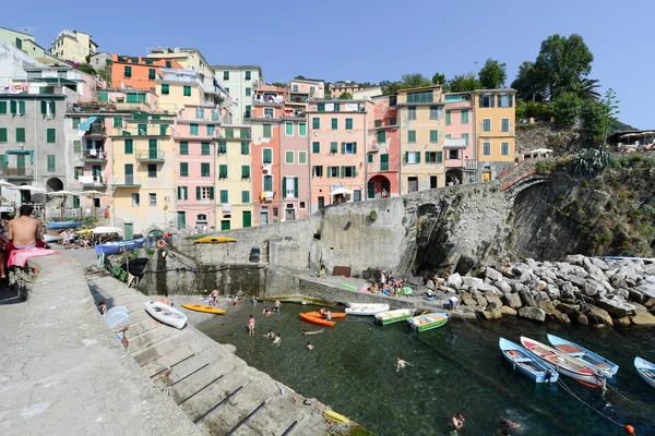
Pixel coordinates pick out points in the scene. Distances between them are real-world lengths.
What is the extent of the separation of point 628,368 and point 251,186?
1208 inches

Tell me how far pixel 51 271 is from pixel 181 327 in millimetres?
8111

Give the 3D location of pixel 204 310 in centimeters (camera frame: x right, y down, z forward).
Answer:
(-850, 638, 2311)

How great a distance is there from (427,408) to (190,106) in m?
34.7

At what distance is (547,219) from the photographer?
32.6 m

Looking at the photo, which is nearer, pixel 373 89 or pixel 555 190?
pixel 555 190

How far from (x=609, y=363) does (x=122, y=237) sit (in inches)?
1412

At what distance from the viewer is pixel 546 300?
2500cm

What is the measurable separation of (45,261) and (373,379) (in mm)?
14057

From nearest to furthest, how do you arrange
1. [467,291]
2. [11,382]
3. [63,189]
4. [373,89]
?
[11,382]
[467,291]
[63,189]
[373,89]

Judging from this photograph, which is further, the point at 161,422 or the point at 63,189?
the point at 63,189

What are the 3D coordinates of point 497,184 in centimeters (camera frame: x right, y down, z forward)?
(1605, -315, 3158)

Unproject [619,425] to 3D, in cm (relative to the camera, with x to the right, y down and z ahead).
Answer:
(1169, 833, 1338)

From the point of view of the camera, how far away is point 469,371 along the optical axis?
17000 mm

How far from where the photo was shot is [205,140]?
3281cm

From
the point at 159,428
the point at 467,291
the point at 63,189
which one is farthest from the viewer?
the point at 63,189

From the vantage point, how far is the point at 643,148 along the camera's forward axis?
31938 mm

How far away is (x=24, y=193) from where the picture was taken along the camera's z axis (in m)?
31.1

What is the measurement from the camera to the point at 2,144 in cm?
3134

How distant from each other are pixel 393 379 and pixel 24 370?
15.5 meters

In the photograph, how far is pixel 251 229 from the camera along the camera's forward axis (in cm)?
2795

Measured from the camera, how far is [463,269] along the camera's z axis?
29.7m
